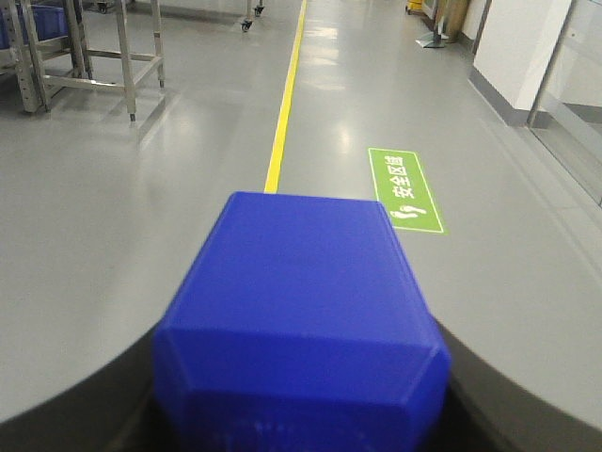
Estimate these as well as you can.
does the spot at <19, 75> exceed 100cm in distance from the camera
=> yes
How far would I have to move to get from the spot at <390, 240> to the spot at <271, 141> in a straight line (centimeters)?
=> Best guess: 245cm.
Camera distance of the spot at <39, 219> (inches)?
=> Close to 69in.
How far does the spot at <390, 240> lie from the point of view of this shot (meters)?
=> About 0.11m.
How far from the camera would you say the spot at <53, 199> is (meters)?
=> Close to 1.88m.
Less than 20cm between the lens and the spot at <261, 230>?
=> yes
